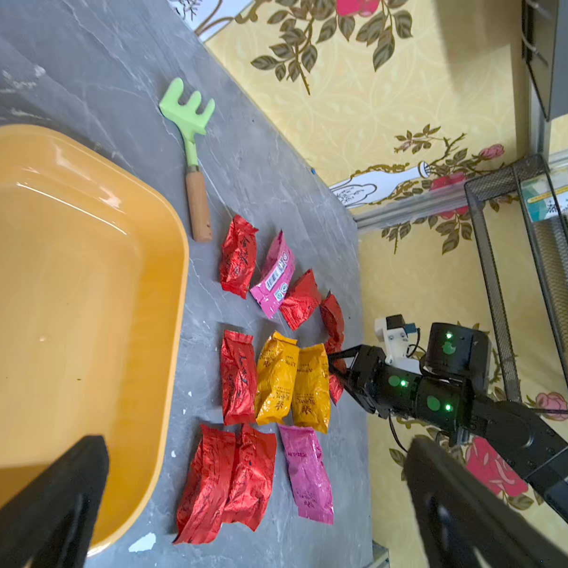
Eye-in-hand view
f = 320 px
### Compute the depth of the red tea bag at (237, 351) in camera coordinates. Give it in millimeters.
Approx. 385 mm

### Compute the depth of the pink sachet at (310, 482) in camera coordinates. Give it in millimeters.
Approx. 429 mm

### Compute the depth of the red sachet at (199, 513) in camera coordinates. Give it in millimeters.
Approx. 306 mm

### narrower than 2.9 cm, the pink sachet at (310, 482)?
Nope

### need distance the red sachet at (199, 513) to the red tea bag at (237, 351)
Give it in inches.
Approx. 6.1 in

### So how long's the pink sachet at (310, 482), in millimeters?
Approx. 130 mm

